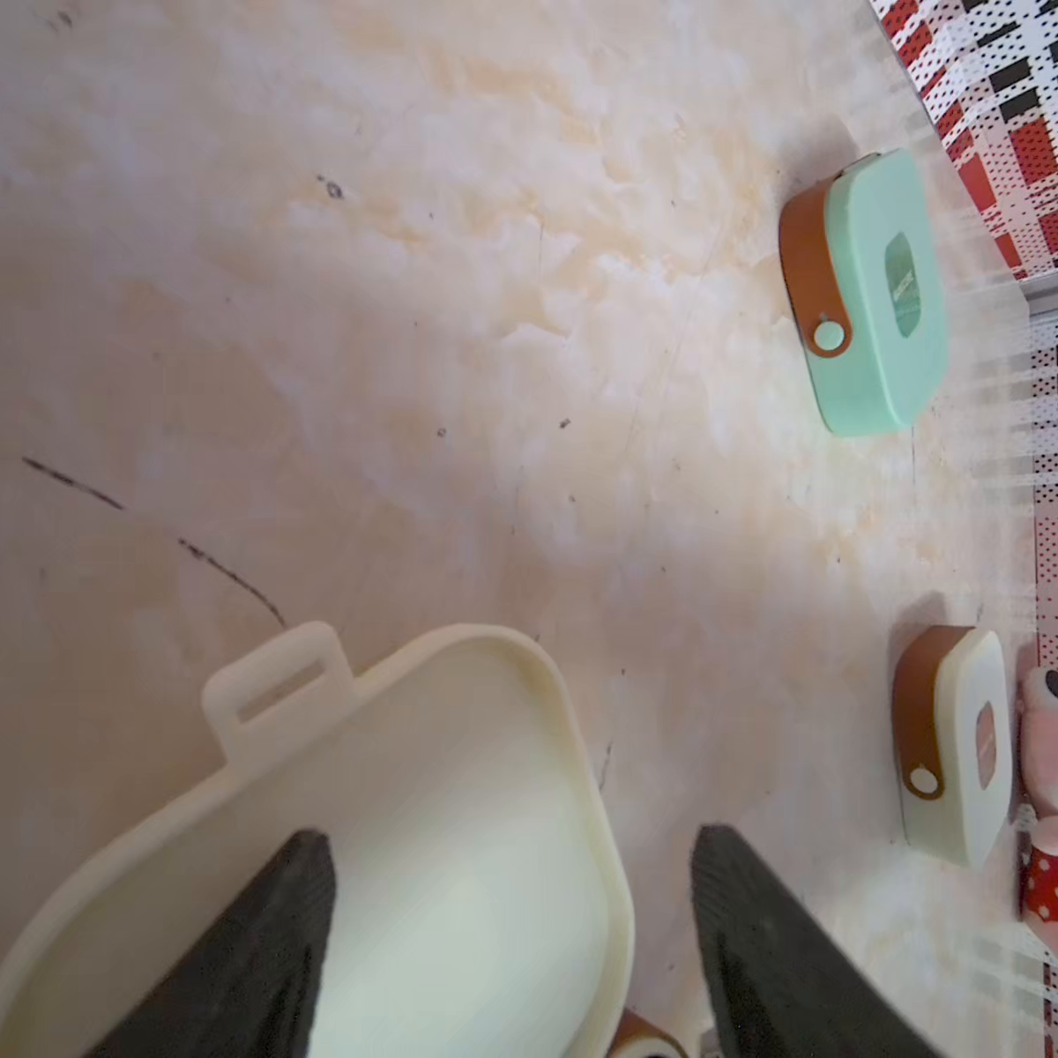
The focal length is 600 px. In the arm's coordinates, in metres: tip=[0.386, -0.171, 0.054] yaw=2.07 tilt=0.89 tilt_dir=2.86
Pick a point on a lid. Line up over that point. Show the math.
Lid: pixel (516, 945)
Spot straight below the gripper: (397, 803)
Offset right in the image ≈ 0.031 m
Offset up in the image ≈ -0.035 m
Image right, in the arm's axes = (cos(yaw), sin(yaw)) = (cos(2.07), sin(2.07)) = (-0.479, 0.878)
Image up, in the arm's axes = (-sin(yaw), cos(yaw)) = (-0.878, -0.479)
Move = offset right × image right + offset up × image up = 0.031 × (-0.479, 0.878) + (-0.035) × (-0.878, -0.479) = (0.016, 0.044) m
Target = tip + move = (0.386, -0.171) + (0.016, 0.044) = (0.402, -0.127) m
Distance to move = √(0.016² + 0.044²) = 0.047 m
Lined up before moving (within 0.02 m)? 0.047 ≥ 0.02, so no
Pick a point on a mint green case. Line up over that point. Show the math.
Mint green case: pixel (875, 387)
Spot straight below the gripper: (397, 803)
Offset right in the image ≈ 0.206 m
Offset up in the image ≈ 0.120 m
Image right, in the arm's axes = (cos(yaw), sin(yaw)) = (cos(2.07), sin(2.07)) = (-0.479, 0.878)
Image up, in the arm's axes = (-sin(yaw), cos(yaw)) = (-0.878, -0.479)
Move = offset right × image right + offset up × image up = 0.206 × (-0.479, 0.878) + 0.120 × (-0.878, -0.479) = (-0.204, 0.123) m
Target = tip + move = (0.386, -0.171) + (-0.204, 0.123) = (0.182, -0.048) m
Distance to move = √((-0.204)² + 0.123²) = 0.238 m
Lined up before moving (within 0.02 m)? 0.238 ≥ 0.02, so no
